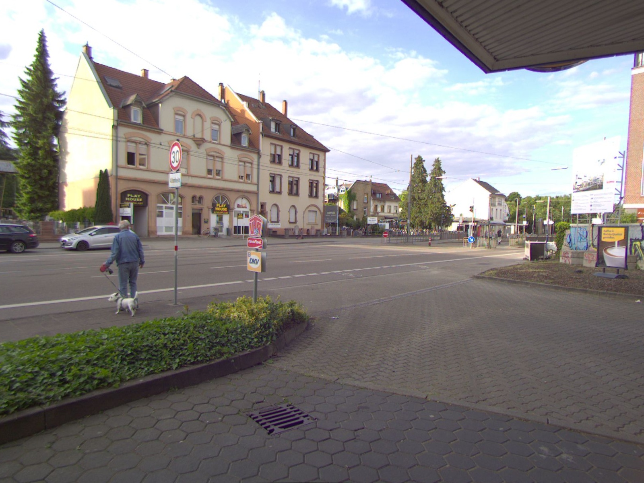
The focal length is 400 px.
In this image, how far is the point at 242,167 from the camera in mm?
42856

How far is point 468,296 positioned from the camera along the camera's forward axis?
988 cm

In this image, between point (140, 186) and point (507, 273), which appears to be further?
point (140, 186)

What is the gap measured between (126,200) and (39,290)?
23.6m

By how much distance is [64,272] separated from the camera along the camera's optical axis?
1214 centimetres

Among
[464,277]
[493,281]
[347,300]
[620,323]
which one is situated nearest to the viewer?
[620,323]

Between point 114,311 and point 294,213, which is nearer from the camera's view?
point 114,311

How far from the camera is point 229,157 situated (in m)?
41.3

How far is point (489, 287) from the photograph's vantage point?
1118 centimetres

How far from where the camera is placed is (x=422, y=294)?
33.7ft

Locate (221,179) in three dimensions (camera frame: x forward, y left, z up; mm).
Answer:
(40576, 10402, 6110)

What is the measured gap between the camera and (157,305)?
7.91m

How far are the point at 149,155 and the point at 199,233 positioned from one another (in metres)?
8.26

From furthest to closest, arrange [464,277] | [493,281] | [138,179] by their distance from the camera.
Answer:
[138,179]
[464,277]
[493,281]

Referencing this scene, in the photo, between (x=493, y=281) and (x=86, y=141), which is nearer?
(x=493, y=281)

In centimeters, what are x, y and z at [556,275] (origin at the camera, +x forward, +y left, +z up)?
(1218, -702, -99)

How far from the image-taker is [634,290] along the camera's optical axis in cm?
948

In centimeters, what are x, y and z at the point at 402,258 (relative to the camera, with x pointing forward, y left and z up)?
(2118, -426, -87)

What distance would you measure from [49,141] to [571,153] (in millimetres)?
43126

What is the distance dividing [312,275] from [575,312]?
811cm

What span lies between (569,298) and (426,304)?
3336 millimetres

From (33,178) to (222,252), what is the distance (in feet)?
99.0

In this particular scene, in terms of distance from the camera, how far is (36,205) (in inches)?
1504
